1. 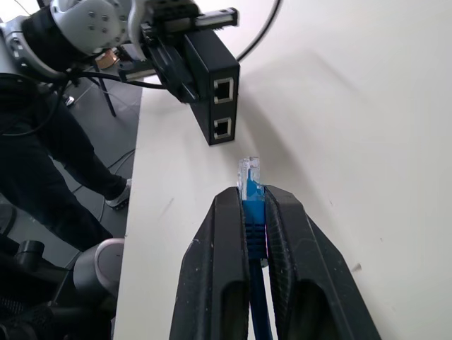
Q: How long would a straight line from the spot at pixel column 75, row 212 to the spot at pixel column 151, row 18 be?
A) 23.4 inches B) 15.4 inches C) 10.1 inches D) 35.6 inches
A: D
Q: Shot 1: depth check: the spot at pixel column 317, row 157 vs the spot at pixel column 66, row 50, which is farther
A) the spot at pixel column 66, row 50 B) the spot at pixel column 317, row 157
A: A
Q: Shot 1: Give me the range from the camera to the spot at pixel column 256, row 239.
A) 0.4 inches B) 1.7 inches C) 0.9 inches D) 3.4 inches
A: D
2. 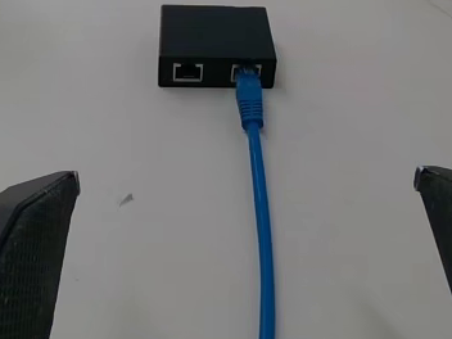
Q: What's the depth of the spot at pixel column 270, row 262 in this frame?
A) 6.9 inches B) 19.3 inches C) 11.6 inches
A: A
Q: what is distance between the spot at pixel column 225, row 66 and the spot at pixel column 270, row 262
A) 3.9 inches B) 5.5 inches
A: A
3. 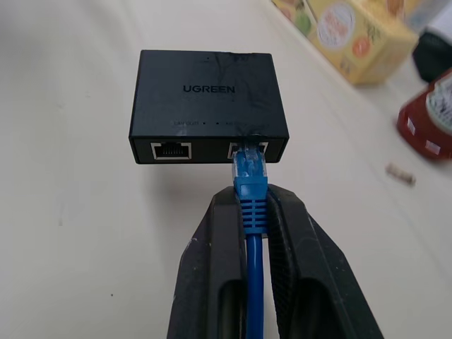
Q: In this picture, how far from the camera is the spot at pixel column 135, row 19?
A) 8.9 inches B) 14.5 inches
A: A
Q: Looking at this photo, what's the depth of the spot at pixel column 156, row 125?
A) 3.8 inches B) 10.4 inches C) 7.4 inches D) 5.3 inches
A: A
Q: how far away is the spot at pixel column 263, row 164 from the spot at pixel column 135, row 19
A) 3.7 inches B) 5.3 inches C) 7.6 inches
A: C
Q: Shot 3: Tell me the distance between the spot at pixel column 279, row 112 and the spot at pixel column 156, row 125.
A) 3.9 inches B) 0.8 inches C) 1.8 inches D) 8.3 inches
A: C
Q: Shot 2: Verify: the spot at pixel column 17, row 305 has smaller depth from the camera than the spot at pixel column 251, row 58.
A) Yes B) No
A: A
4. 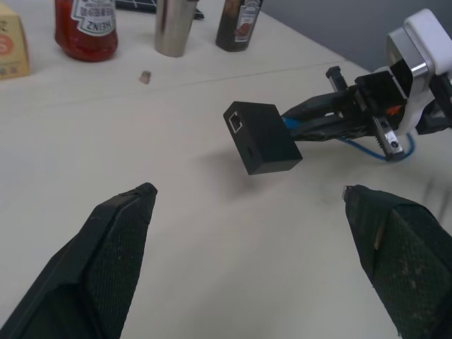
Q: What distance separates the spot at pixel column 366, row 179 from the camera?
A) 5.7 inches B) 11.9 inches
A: B
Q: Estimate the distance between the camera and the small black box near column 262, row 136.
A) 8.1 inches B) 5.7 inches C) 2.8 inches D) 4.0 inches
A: A
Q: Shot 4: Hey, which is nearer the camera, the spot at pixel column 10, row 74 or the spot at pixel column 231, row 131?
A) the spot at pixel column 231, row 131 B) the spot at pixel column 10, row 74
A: A
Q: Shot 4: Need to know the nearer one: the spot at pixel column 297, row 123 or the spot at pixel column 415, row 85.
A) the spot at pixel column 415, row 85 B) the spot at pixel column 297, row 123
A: A
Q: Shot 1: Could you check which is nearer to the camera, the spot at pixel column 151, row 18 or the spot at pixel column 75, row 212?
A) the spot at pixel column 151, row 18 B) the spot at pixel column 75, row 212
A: A
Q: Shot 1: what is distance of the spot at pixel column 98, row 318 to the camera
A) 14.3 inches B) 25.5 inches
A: A
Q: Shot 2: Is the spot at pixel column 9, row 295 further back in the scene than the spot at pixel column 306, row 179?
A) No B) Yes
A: A
